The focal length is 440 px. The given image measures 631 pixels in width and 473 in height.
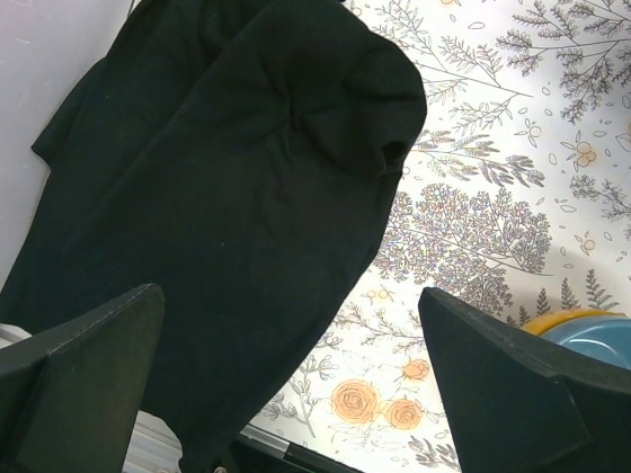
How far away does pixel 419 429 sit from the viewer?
36.1 centimetres

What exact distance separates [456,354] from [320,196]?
21.8 centimetres

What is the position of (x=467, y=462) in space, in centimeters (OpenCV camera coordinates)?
(3.8, 5.7, 11.2)

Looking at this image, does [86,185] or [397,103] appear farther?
[86,185]

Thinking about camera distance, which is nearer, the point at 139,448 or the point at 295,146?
the point at 295,146

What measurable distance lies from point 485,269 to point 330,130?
0.524 ft

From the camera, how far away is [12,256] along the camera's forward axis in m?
0.36

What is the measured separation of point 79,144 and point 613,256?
41.6cm

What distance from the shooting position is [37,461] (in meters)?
0.08

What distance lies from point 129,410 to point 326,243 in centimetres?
22.4

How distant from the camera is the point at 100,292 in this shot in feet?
1.15

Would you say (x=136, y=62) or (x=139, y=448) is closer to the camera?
(x=136, y=62)

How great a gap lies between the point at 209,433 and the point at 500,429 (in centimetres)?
27.7

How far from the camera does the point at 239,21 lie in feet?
0.96

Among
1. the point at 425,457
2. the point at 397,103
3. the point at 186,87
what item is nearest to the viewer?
the point at 397,103

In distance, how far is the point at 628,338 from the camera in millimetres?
270

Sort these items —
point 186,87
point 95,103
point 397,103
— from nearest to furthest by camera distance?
point 397,103, point 186,87, point 95,103

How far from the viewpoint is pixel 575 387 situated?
0.230 ft

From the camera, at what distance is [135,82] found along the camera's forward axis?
0.32 m

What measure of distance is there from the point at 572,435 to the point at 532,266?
0.982ft

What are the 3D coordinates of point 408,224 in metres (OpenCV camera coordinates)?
(0.071, -0.009, 0.344)

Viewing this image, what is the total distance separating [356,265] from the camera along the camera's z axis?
334 mm

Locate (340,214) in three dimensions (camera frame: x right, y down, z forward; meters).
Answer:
(0.018, -0.016, 0.326)
